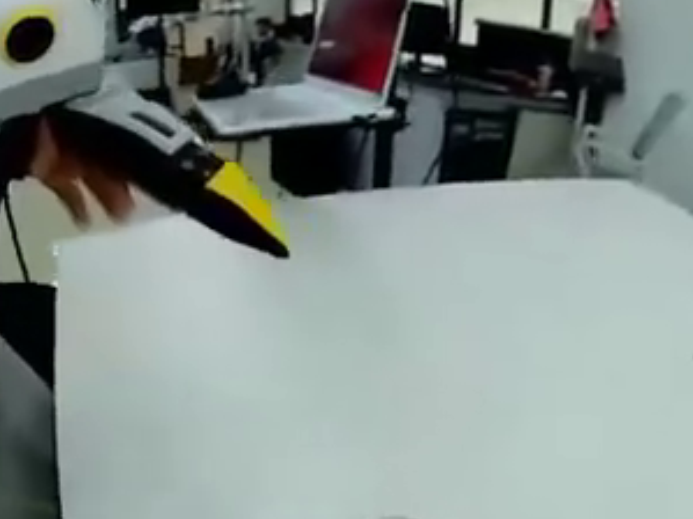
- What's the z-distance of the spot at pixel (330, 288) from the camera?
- 48.2 centimetres
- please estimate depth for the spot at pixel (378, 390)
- 35.7 centimetres
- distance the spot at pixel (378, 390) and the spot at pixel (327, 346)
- 6.4 centimetres
